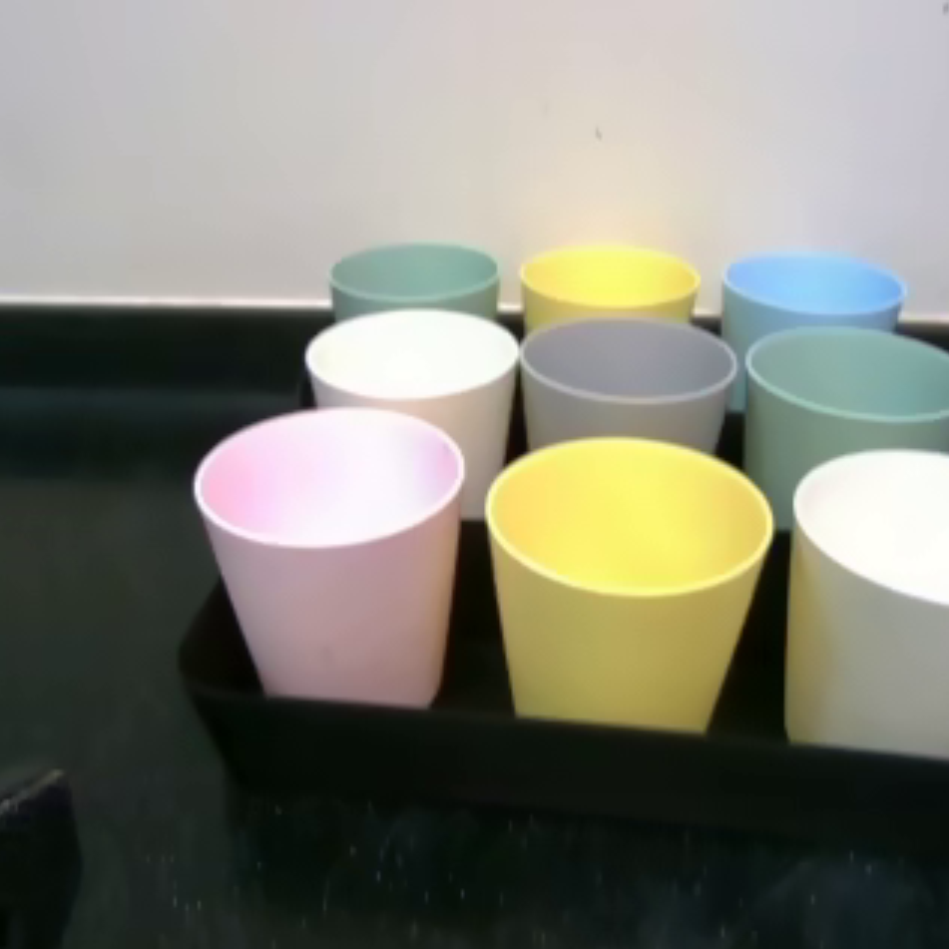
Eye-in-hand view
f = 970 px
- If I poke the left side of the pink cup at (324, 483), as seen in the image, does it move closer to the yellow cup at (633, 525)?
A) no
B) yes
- B) yes
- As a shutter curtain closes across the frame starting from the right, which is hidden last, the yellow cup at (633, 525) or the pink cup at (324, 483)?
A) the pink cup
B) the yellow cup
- A) the pink cup
